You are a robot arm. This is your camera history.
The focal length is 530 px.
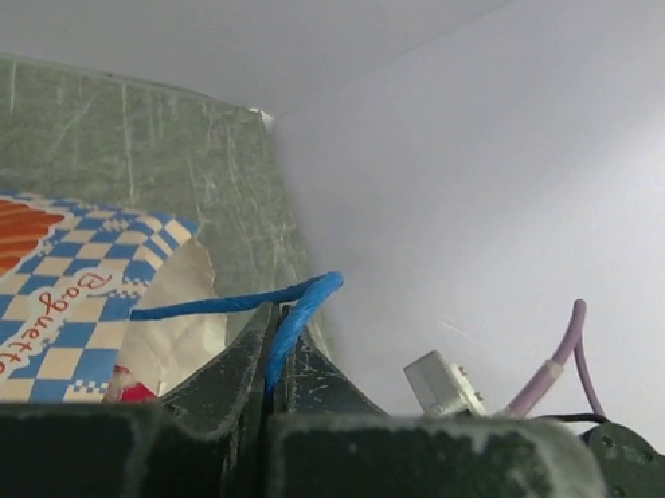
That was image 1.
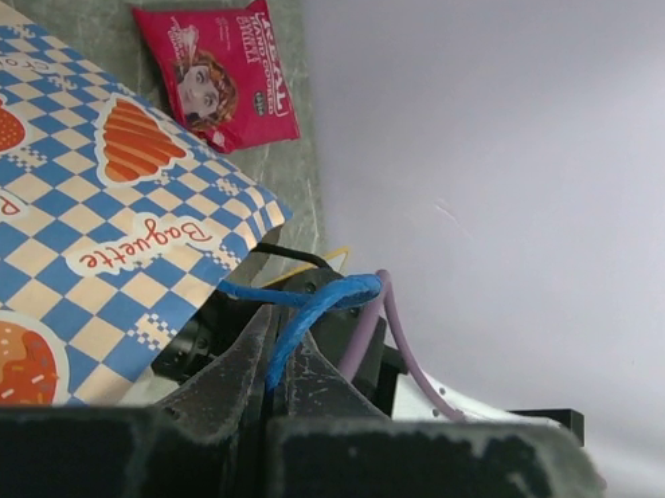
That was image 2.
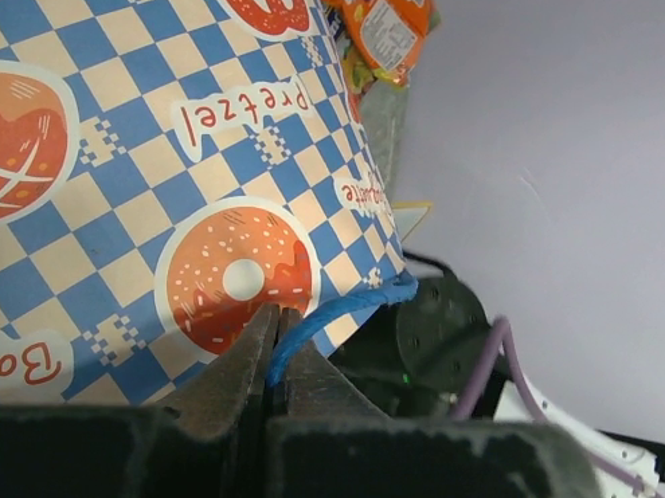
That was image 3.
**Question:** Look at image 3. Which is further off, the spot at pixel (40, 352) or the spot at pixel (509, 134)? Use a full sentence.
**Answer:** Of the pair the spot at pixel (40, 352) and the spot at pixel (509, 134), the one farther out is the spot at pixel (509, 134).

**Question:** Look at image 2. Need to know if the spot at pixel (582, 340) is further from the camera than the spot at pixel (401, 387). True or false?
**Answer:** true

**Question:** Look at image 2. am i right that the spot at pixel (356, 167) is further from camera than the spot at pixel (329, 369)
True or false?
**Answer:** true

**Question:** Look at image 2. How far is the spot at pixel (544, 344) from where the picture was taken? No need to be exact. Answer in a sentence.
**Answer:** The camera's distance to the spot at pixel (544, 344) comes out to 87 centimeters.

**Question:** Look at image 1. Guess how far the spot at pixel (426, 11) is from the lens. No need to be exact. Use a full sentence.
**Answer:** The spot at pixel (426, 11) is at a depth of 76 centimeters.

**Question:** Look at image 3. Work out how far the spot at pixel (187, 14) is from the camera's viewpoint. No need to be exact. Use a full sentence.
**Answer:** Seen from the camera, the spot at pixel (187, 14) lies at a depth of 17 centimeters.

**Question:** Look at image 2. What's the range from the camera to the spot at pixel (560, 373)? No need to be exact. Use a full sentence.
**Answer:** Measured from the camera, the spot at pixel (560, 373) is 86 centimeters away.

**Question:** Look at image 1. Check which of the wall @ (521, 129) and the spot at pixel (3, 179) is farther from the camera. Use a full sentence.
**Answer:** Of the wall @ (521, 129) and the spot at pixel (3, 179), the one sitting further away is the wall @ (521, 129).

